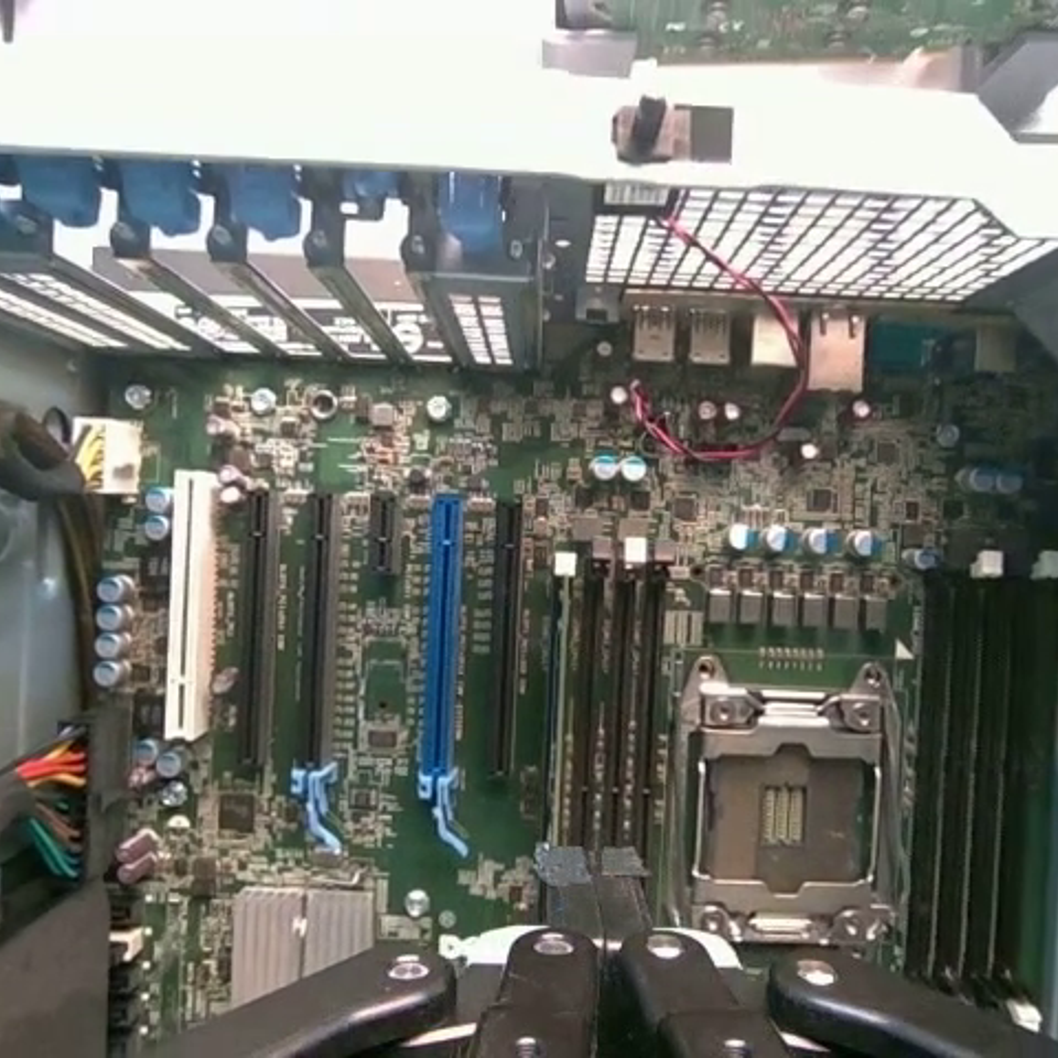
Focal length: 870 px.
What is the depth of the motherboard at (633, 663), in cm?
29.0
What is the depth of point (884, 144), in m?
0.140
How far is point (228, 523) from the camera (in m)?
0.288
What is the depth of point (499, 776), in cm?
28.6
